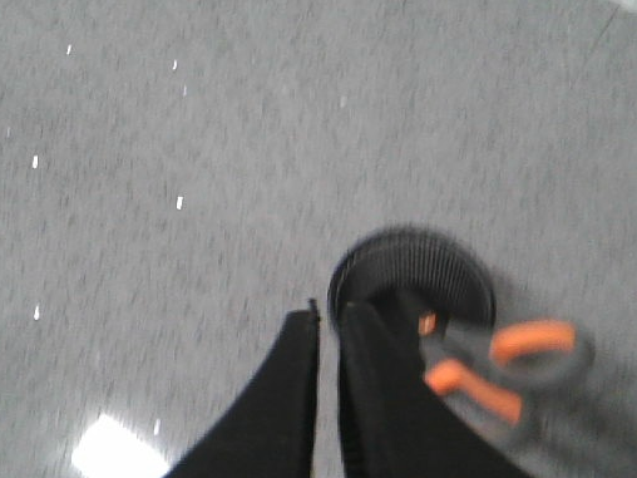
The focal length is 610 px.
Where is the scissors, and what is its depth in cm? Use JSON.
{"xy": [507, 368], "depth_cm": 27.3}
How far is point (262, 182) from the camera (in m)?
0.487
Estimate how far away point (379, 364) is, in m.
0.089
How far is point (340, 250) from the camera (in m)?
0.452
